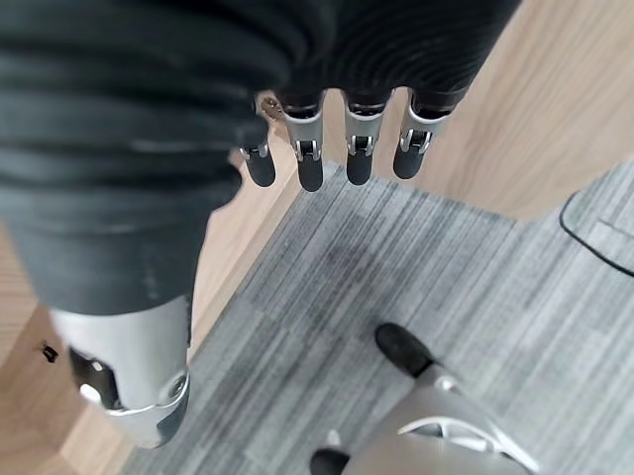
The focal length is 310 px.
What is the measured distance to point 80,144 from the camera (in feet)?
0.132

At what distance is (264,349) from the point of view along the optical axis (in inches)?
24.45

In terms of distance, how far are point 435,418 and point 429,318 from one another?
326 millimetres

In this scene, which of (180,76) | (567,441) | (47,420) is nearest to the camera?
(180,76)

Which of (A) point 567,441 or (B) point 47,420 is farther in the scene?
(B) point 47,420

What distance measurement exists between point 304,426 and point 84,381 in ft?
1.957

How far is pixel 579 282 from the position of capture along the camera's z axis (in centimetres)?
53.7

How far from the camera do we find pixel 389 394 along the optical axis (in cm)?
56.3

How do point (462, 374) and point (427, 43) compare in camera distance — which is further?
point (462, 374)

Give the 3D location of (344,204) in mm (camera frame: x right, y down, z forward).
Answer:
(88, -99, 633)

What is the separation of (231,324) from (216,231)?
195 millimetres

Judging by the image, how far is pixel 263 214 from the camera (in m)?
0.586

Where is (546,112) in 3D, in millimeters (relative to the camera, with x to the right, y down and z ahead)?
(230, -132, 290)

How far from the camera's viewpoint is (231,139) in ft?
0.178

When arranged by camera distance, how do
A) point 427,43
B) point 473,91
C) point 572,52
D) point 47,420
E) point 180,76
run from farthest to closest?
point 47,420
point 473,91
point 572,52
point 427,43
point 180,76

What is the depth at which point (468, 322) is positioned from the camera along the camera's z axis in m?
0.558

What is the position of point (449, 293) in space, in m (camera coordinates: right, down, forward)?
(0.271, 0.074, 0.570)

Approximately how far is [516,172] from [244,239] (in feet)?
1.420

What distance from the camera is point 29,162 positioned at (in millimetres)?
40

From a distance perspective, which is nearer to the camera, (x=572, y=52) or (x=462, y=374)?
(x=572, y=52)

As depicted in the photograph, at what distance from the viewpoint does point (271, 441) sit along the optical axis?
23.31 inches

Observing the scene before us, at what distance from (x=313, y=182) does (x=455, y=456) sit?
0.224m

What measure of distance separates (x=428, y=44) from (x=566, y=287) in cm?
65.1
